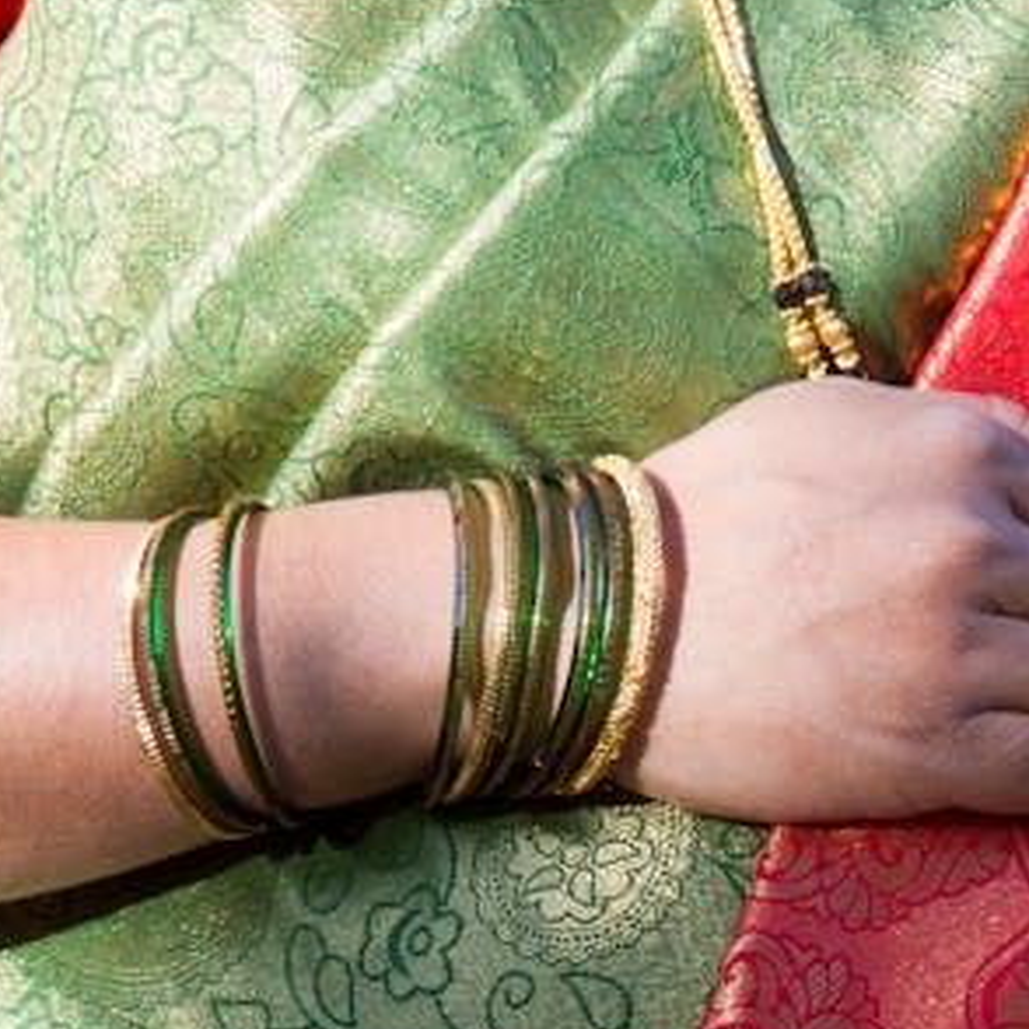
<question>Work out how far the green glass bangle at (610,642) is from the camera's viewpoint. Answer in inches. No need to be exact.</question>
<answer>about 36 in</answer>
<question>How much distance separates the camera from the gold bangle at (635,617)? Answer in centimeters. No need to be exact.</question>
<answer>about 91 cm</answer>
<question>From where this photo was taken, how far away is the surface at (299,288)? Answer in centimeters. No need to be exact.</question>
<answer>about 93 cm</answer>
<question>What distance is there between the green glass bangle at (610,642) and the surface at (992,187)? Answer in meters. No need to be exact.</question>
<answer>about 0.15 m</answer>
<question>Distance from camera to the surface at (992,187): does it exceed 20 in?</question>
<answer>yes</answer>
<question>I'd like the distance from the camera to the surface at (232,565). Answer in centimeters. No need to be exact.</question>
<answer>about 91 cm</answer>
